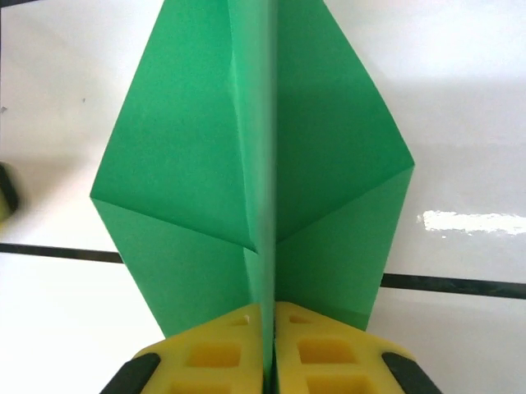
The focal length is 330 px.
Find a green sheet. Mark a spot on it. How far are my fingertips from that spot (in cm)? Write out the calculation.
Where the fingertips would meet: at (269, 320), depth ≈ 9.3 cm
Green sheet: at (256, 166), depth ≈ 9.5 cm
Forward = object depth − fingertip depth = 9.5 − 9.3 = 0.2 cm
Right of the fingertips ≈ -0.4 cm
Down from the fingertips ≈ -4.4 cm
Total distance = √(forward² + right² + down²) = √(0.2² + (-0.4)² + (-4.4)²) = 4.4 cm
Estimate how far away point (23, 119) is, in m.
0.129
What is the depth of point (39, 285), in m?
0.127
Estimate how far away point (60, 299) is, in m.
0.124
